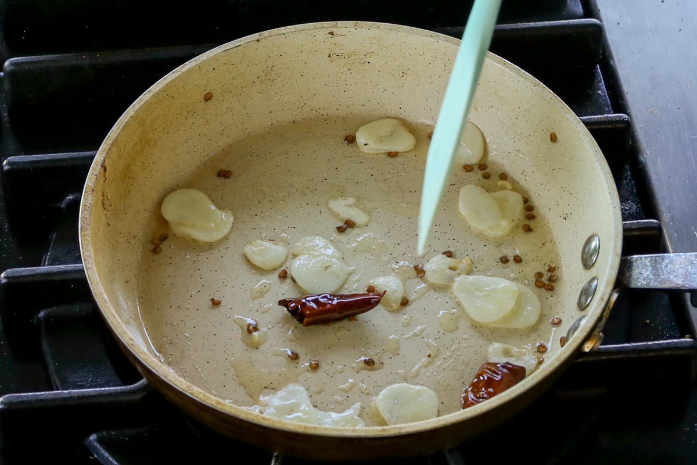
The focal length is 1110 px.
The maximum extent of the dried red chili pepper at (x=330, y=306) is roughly 0.04m.
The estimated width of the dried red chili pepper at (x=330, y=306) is 0.01m.
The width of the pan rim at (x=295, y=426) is 0.19m.
